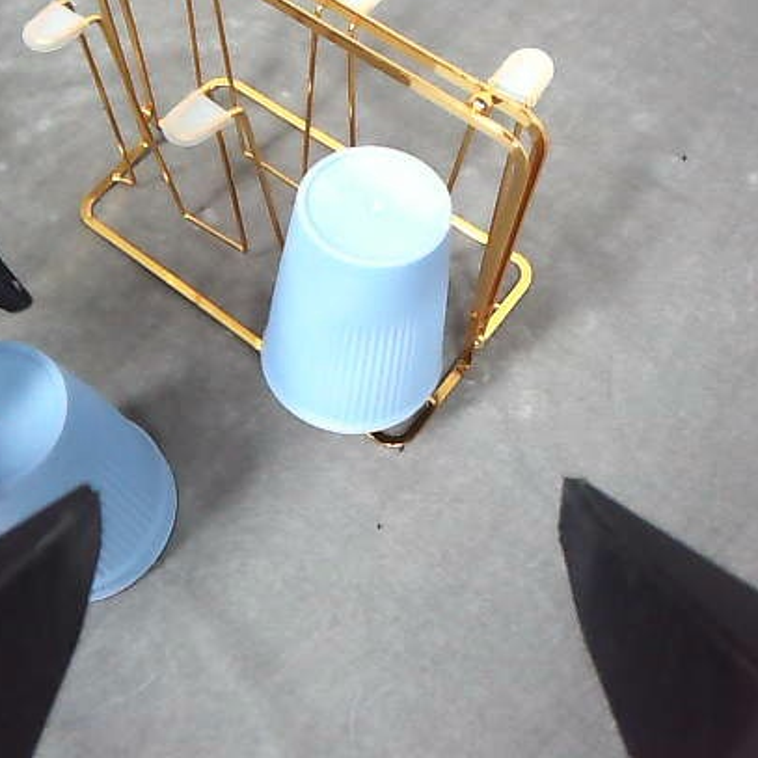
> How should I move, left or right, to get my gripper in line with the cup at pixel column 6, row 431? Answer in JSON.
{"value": "left"}
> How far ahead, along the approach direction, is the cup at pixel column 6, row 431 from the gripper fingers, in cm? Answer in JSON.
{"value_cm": 12.9}
